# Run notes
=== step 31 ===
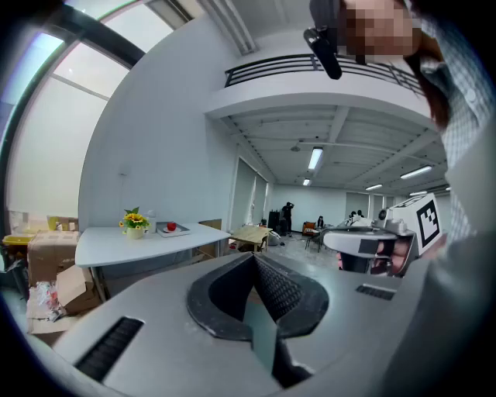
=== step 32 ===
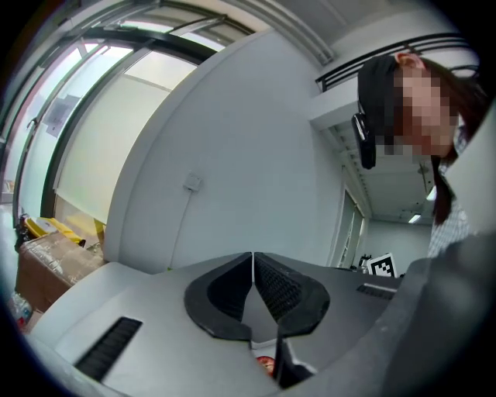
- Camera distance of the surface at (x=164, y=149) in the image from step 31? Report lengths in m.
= 1.06
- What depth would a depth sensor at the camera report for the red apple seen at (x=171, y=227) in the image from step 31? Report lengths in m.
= 0.84
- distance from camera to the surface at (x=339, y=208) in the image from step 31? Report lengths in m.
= 4.52
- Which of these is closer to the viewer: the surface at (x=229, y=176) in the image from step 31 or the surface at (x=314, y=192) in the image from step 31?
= surface at (x=229, y=176) in the image from step 31
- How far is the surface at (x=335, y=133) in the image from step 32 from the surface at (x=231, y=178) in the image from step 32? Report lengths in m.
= 1.58
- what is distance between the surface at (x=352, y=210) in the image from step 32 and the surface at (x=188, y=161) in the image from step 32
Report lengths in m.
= 3.67
